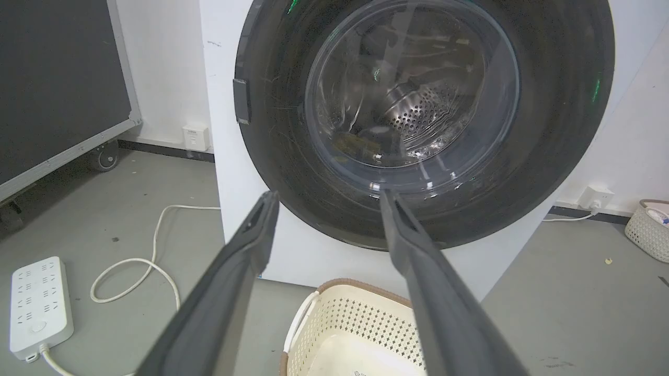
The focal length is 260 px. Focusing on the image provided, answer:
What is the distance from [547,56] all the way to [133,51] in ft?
4.021

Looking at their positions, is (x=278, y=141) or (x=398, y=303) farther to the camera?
(x=398, y=303)

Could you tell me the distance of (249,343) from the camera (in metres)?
0.531

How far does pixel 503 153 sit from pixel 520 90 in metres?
0.091

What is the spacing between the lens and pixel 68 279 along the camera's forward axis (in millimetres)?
600

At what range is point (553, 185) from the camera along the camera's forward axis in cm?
36.1

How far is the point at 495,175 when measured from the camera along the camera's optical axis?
1.272 feet

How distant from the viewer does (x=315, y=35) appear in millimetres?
345

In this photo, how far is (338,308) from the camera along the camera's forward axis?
53.9cm

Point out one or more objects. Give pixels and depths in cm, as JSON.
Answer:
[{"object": "washing machine", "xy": [313, 259], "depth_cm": 57.2}, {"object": "cream perforated laundry basket", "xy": [308, 324], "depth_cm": 46.7}, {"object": "wheeled black case", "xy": [58, 94], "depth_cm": 70.6}]

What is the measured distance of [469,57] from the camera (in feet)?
1.162

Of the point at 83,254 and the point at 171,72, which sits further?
the point at 171,72

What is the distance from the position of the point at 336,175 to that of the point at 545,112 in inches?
12.44

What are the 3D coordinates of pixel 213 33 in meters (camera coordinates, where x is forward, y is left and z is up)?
(0.351, 0.165, 0.207)

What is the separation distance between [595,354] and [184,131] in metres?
1.490

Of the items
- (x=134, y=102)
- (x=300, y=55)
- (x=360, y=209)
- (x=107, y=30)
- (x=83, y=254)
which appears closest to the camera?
(x=300, y=55)

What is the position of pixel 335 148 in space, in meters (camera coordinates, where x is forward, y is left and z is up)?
(0.453, -0.006, 0.058)

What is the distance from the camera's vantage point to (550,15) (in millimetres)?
280
